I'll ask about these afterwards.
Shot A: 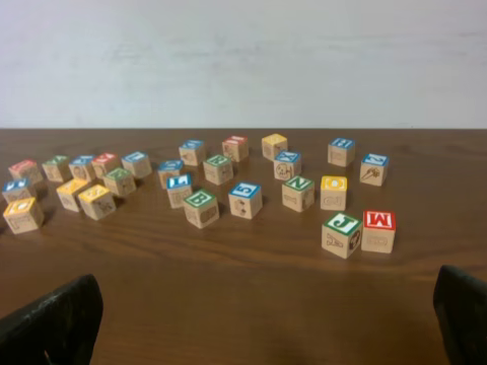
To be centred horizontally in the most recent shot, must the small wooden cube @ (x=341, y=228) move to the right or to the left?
left
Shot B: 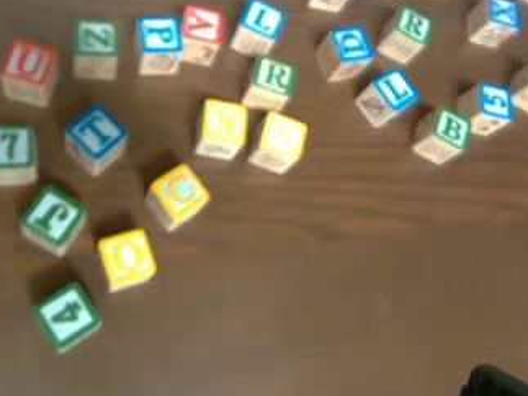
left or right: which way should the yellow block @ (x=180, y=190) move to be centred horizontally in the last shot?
right
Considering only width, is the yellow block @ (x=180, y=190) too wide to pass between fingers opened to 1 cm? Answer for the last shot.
yes
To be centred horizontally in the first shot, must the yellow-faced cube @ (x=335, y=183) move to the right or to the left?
left
